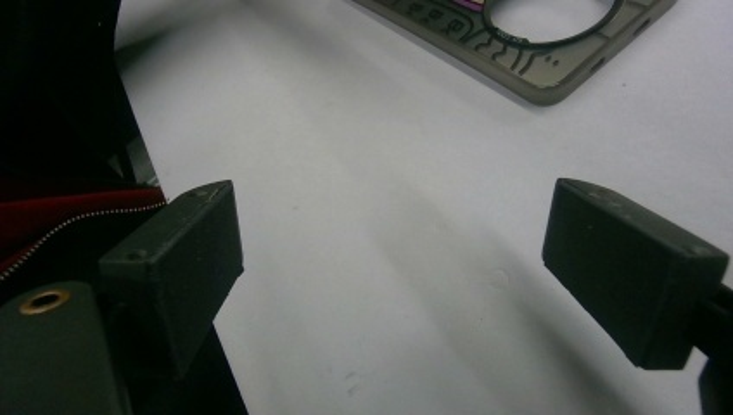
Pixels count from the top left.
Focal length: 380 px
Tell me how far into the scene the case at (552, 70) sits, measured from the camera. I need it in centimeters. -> 14.7 centimeters.
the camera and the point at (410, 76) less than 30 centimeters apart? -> Yep.
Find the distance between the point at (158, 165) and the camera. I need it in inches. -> 9.2 inches.
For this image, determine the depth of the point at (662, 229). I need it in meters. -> 0.065 meters.
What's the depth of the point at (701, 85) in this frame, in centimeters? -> 13.3 centimeters.
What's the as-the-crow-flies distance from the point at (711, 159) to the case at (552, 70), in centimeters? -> 6.0 centimeters.
